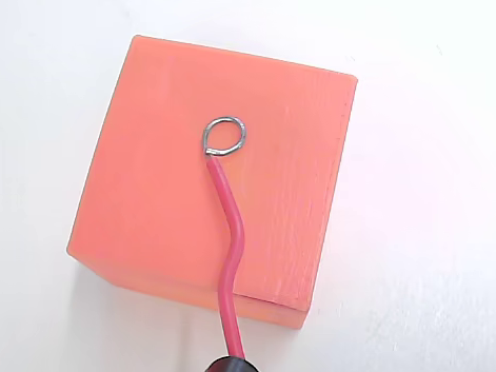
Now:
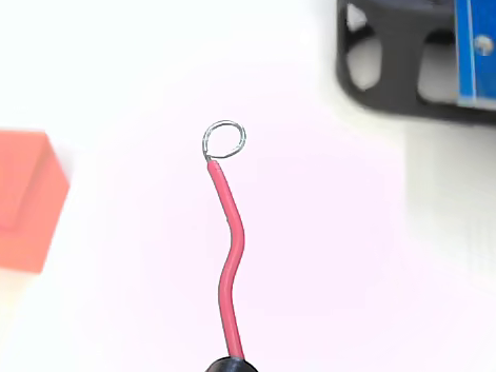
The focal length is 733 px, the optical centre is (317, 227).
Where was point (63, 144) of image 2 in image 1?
[285, 44]
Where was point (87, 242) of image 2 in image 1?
[369, 272]
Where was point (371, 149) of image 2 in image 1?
out of view
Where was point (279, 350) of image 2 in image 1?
out of view
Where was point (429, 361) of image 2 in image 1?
out of view
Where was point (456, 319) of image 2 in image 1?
out of view
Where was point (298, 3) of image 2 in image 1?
out of view
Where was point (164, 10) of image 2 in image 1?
out of view
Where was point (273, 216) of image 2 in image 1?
out of view
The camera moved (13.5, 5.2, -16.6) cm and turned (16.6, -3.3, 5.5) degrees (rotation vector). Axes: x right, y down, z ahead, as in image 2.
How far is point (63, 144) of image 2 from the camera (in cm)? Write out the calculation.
In image 1: (285, 44)
Lens distortion: too large to triangulate
Depth by eye ≈ 36.2 cm
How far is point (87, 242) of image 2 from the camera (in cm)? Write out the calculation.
In image 1: (369, 272)
Lens distortion: too large to triangulate
Depth by eye ≈ 33.1 cm
